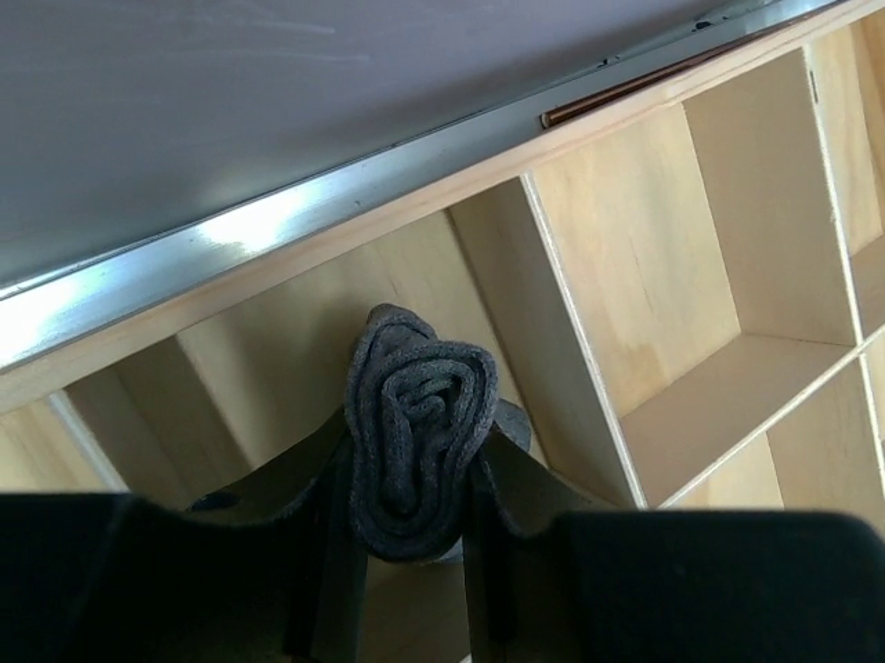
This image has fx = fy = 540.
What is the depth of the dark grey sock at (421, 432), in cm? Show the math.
Actual size ≈ 4.2 cm
Edge pixels: (364, 543), (467, 344)
Size in the image = √((467 - 364)² + (543 - 344)²) = 224 px
Depth = focal length × actual size / size in the image = 540 × 4.2 / 224 = 10.1 cm
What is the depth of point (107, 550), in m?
0.03
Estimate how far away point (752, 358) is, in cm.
20.8
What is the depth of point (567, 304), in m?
0.14
